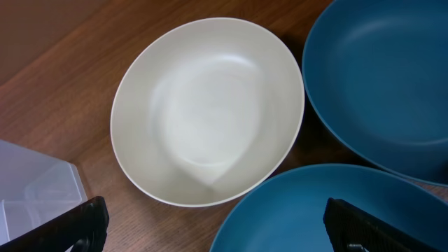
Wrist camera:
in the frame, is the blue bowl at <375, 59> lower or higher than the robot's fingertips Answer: Higher
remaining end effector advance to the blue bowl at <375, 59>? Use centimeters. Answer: 18.1 centimeters
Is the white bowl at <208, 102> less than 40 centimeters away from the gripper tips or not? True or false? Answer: True
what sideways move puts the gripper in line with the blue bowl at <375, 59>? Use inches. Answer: Right 6.5 inches
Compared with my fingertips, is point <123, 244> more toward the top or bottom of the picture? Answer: Bottom
